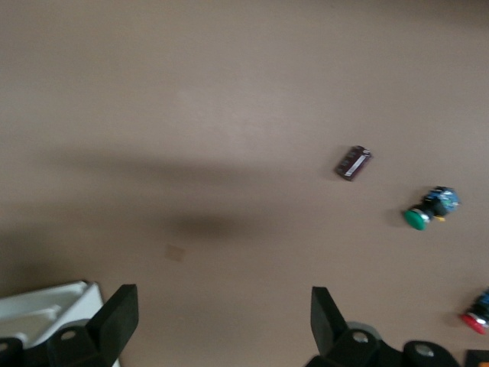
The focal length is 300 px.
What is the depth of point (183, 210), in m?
0.47
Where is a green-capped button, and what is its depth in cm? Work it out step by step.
Pixel: (428, 210)
Edges: (411, 225), (454, 191)
Apparent size = sqrt((454 - 411)**2 + (225 - 191)**2) = 55 px
True size ~ 8.5 cm
Distance from the camera = focal length * true size / apparent size = 300 * 8.5 / 55 = 46.4 cm
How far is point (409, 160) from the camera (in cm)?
48.0
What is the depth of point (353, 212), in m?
0.49
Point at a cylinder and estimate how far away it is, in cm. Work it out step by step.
Pixel: (352, 163)
Edges: (341, 176), (364, 148)
Apparent size = sqrt((364 - 341)**2 + (176 - 148)**2) = 36 px
True size ~ 5.5 cm
Distance from the camera = focal length * true size / apparent size = 300 * 5.5 / 36 = 45.8 cm
